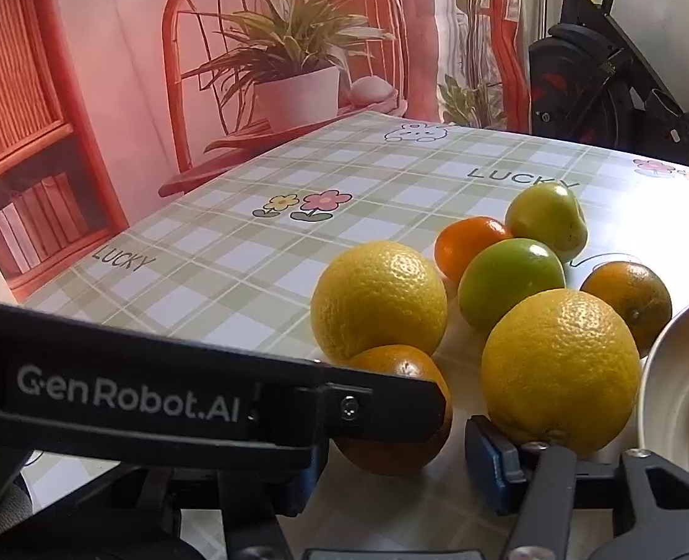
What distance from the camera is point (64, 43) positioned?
0.467 metres

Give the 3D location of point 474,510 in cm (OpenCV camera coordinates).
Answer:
(4.2, 7.7, 13.6)

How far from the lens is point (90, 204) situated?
57.3cm

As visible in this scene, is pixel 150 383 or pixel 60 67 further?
pixel 60 67

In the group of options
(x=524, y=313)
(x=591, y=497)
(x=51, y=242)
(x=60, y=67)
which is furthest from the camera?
(x=51, y=242)

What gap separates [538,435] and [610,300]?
0.227ft

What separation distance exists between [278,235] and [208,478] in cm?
25.7

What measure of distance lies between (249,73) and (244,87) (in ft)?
0.074

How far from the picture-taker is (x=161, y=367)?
66 mm

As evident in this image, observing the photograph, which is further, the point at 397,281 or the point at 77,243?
the point at 77,243

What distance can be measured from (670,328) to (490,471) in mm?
104

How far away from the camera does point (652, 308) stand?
14.9 cm

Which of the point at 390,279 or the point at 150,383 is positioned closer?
the point at 150,383

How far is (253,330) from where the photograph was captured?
24.5 centimetres

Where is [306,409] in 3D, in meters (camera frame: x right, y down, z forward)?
(-0.007, 0.023, 0.080)

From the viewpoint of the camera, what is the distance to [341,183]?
395 mm

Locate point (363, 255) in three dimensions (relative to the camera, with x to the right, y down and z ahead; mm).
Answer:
(8, -10, 185)

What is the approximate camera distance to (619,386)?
0.116 m

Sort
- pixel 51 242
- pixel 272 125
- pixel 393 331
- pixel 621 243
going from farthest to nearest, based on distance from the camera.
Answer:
pixel 272 125, pixel 51 242, pixel 621 243, pixel 393 331

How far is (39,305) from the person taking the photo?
0.331m

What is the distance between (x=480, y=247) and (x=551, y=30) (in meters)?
1.124

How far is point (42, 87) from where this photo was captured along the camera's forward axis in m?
0.474

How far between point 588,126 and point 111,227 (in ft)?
3.618
